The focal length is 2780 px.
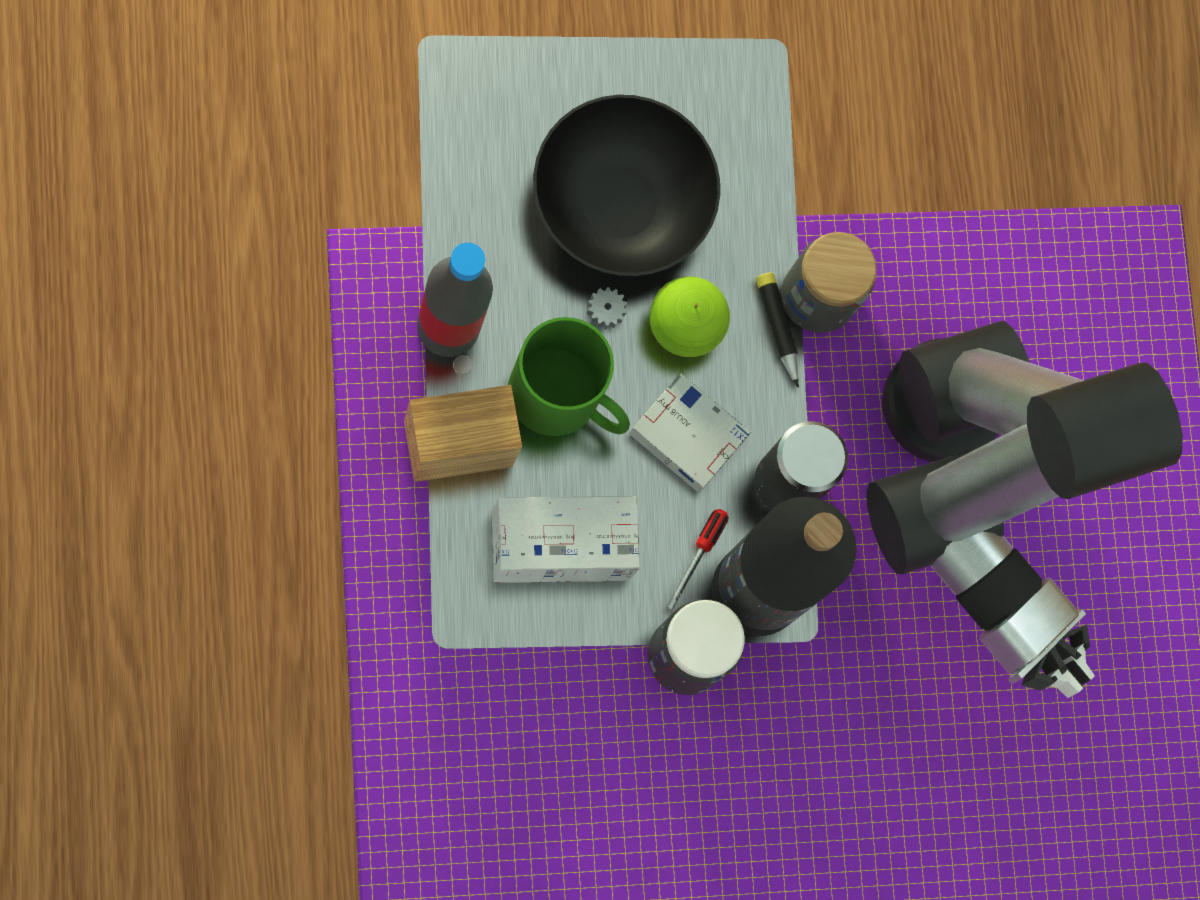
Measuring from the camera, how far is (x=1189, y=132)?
3.754 m

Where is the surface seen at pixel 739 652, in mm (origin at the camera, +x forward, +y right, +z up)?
(2481, 125, -181)

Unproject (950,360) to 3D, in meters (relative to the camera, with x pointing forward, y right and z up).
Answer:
(2.543, 0.321, 0.082)

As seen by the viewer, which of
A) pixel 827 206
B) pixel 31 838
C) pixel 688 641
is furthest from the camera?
pixel 827 206

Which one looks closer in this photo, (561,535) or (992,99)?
(561,535)

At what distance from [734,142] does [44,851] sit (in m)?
1.303

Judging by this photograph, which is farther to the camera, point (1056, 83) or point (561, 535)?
point (1056, 83)

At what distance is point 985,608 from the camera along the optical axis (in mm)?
2509

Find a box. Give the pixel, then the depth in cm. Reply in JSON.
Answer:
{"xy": [565, 539], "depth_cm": 253.0}

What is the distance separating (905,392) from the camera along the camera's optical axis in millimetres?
2611

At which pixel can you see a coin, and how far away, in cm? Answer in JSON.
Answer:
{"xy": [462, 364], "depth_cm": 262.4}

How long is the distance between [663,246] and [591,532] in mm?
305

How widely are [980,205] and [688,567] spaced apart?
1.249 metres

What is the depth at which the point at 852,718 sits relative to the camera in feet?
8.541

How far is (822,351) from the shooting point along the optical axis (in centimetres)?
267.5

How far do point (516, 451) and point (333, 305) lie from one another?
0.238 metres

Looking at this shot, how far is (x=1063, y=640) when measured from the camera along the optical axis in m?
2.529

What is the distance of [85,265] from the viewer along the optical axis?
352.3 centimetres

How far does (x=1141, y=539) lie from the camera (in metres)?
2.676
